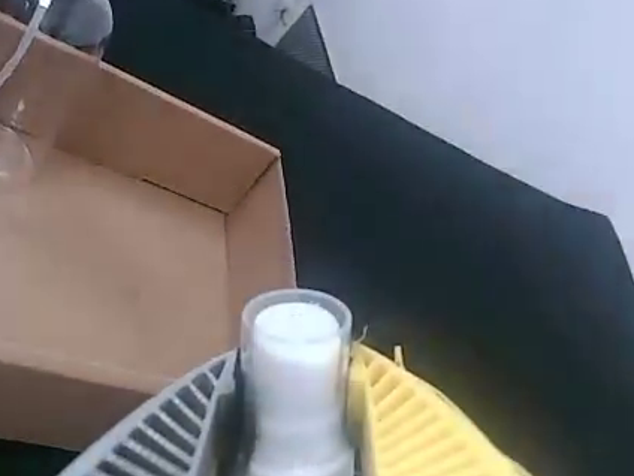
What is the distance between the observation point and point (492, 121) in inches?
39.36

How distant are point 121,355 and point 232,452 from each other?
0.18 m

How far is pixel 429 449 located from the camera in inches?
3.86

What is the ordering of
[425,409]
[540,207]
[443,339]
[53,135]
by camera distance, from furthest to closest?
[540,207] → [443,339] → [53,135] → [425,409]

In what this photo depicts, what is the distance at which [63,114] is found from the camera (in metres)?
0.28

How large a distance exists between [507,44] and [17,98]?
0.87 m

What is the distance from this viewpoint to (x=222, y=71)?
1.531ft

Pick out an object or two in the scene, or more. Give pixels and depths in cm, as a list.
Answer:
- plain pale wall (592,39): 87.2 cm

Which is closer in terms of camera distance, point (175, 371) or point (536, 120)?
point (175, 371)

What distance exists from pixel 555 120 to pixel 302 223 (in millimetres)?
602

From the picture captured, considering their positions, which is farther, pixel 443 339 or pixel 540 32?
pixel 540 32

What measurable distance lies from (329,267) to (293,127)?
122 mm

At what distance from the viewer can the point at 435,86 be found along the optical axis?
1133 millimetres

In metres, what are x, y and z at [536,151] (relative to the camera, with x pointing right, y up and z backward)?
(0.298, 0.117, -0.919)

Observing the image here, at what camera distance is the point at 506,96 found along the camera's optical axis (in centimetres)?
98.8

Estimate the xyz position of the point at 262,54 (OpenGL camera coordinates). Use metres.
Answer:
(-0.041, 0.137, -0.515)

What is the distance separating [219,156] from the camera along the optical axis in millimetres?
349

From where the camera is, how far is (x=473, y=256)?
20.64 inches
